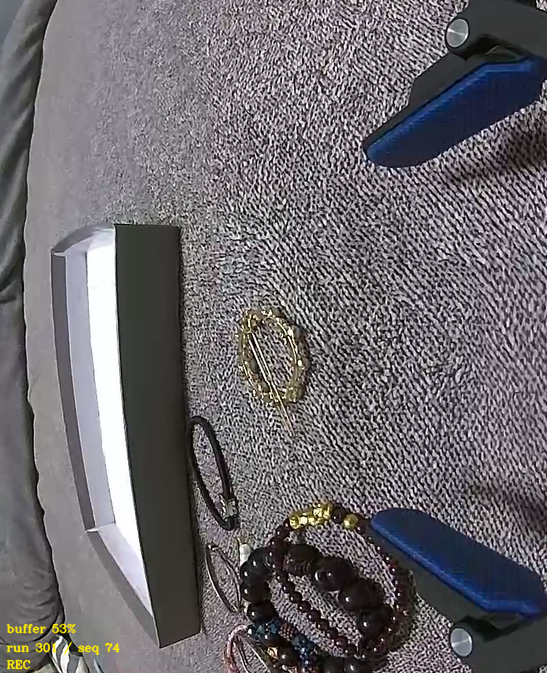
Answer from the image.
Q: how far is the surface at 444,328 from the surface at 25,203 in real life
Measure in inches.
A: 31.6 inches
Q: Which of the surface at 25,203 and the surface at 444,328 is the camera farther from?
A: the surface at 25,203
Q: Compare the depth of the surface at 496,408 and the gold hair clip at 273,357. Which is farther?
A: the gold hair clip at 273,357
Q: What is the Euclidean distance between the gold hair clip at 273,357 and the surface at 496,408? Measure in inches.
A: 3.5 inches
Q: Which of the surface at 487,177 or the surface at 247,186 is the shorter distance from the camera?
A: the surface at 487,177
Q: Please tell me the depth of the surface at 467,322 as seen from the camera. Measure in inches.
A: 4.9 inches
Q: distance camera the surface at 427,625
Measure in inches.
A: 5.1 inches
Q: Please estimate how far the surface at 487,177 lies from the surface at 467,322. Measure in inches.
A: 1.8 inches
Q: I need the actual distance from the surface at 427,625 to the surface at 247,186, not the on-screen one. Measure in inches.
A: 7.7 inches
